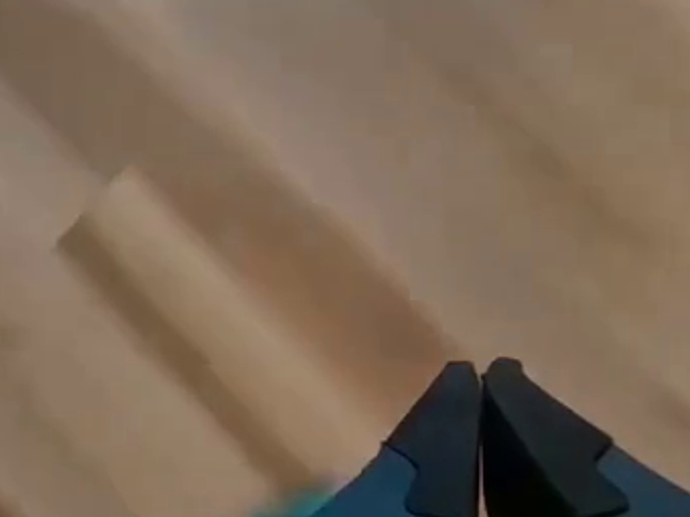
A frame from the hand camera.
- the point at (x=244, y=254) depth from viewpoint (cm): 25.0
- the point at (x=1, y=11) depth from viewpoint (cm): 27.1
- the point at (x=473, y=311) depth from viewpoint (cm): 23.0
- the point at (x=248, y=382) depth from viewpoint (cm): 25.2
